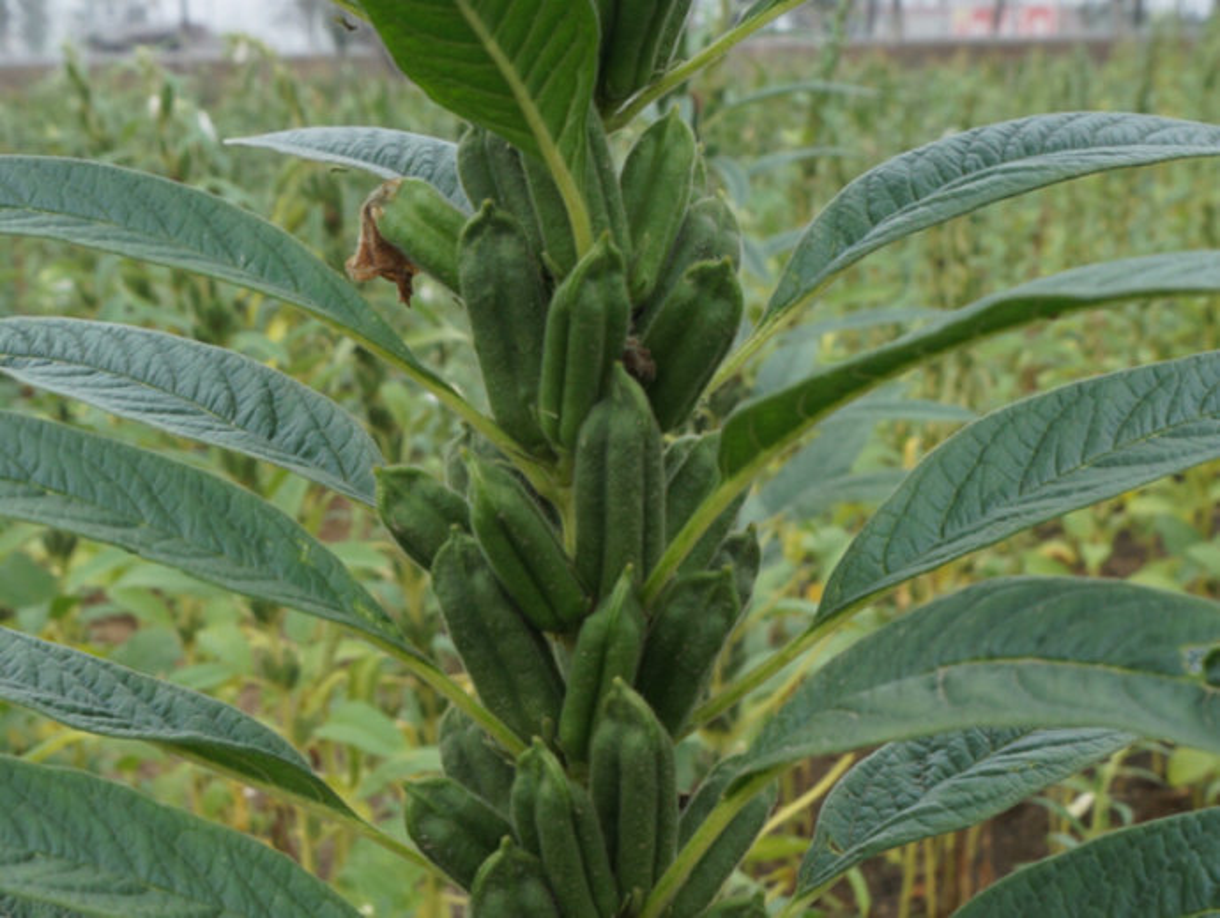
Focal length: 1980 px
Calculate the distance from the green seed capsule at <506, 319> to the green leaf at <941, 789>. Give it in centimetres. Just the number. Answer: 7.6
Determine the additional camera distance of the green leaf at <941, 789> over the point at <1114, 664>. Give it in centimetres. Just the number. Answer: 5.7
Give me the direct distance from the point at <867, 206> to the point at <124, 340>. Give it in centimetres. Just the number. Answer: 8.9
